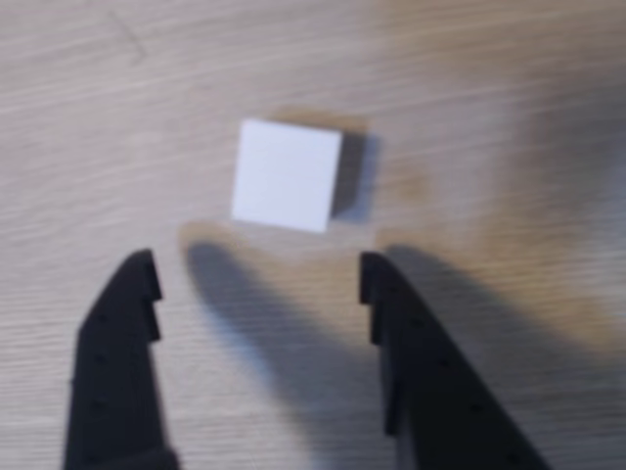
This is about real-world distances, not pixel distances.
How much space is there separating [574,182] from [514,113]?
3.5cm

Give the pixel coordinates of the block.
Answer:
(286,176)

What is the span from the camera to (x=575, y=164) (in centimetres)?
14.2

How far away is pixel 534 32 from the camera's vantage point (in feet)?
0.459

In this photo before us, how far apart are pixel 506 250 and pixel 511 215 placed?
0.040 feet

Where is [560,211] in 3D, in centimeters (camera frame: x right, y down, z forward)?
(9.5, -0.4, 14.3)

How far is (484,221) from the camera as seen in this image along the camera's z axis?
0.147 metres

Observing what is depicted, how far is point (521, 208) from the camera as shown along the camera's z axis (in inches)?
5.71

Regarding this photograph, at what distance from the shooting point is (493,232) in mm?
146

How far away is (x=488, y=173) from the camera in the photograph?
0.478ft

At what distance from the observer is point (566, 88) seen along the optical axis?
0.460ft

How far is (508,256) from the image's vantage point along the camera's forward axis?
5.75 inches

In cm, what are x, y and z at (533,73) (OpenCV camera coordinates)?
(8.6, -5.5, 14.1)
